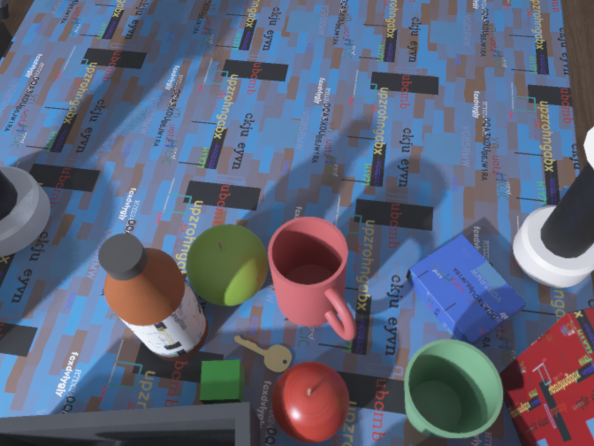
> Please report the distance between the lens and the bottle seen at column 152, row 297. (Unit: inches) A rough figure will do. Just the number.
16
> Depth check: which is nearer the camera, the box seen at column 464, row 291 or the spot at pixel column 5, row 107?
box seen at column 464, row 291
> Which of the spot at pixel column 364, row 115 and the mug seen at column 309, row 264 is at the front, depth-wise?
mug seen at column 309, row 264
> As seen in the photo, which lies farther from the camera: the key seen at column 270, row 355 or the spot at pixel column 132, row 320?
key seen at column 270, row 355
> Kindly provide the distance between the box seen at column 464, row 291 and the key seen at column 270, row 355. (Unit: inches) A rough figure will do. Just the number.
7
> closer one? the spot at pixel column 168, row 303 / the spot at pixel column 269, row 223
spot at pixel column 168, row 303
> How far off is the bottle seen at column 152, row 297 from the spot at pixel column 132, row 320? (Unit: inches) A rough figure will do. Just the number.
1
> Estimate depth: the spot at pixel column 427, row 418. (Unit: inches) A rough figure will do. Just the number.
18
